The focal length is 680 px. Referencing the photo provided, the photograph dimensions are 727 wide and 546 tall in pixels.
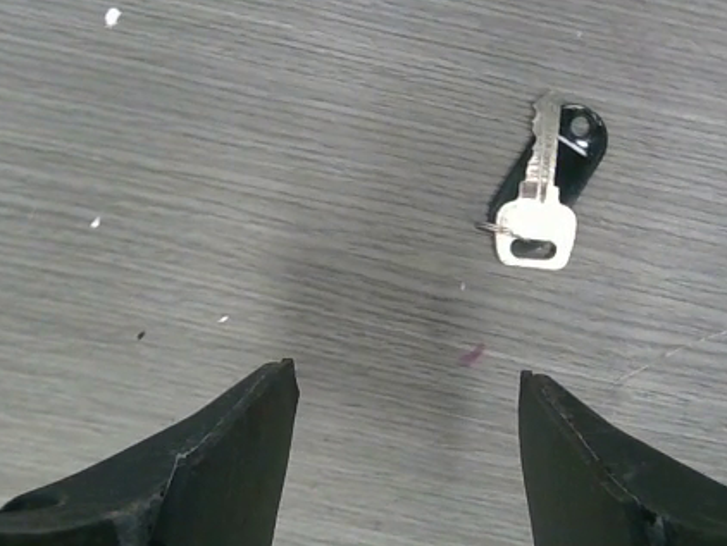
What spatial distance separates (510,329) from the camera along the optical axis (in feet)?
0.691

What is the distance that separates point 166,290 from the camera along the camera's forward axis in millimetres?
217

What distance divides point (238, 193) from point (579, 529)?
0.151 meters

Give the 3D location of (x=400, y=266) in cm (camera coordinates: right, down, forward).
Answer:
(1.2, -0.2, 21.1)

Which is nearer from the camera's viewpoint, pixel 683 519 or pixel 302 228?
pixel 683 519

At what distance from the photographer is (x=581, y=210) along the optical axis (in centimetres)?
20.6

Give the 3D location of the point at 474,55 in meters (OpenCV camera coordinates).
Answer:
(0.034, -0.065, 0.204)

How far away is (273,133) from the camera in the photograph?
21.0cm

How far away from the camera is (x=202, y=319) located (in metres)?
0.217

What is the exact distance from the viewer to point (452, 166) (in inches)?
8.17

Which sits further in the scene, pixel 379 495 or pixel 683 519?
pixel 379 495

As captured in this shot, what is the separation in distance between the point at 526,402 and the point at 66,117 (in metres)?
0.163

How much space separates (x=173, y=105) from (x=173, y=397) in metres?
0.091

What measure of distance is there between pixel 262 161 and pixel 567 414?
0.436 ft

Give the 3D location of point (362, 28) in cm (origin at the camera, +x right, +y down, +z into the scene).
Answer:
(0.0, -7.3, 20.6)

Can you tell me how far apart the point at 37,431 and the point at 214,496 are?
0.512ft

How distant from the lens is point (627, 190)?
0.671 feet

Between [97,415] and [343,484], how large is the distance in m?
0.083

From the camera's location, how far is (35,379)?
0.222 metres

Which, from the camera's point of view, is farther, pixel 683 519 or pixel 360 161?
pixel 360 161

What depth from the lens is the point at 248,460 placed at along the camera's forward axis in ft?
0.372
